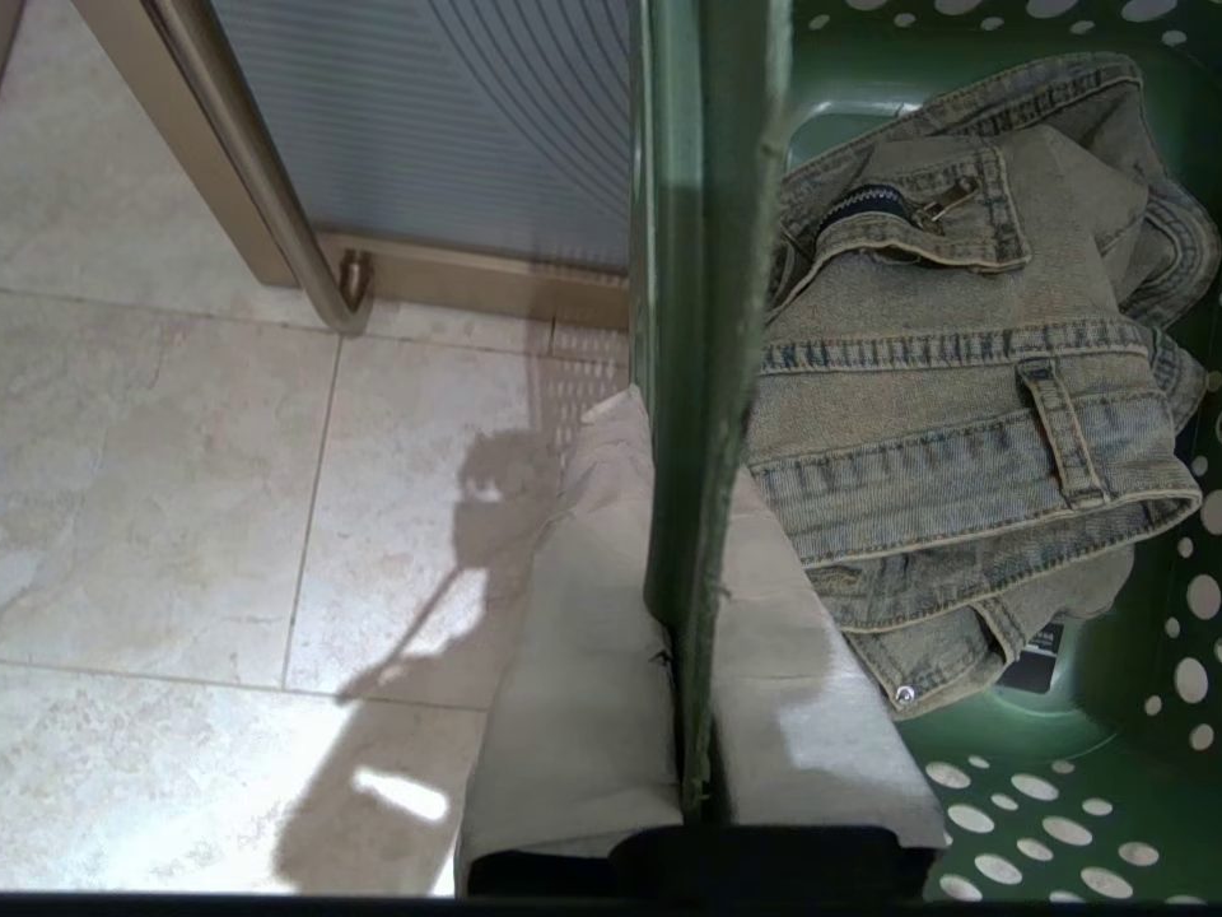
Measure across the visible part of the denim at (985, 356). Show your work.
Real size ≈ 22.4 cm
Edges: (876, 131), (1107, 606)
Size in the image = √((1107 - 876)² + (606 - 131)²) = 528 px
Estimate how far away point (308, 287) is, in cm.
70.4
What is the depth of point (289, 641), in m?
0.768
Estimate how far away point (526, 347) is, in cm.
83.4
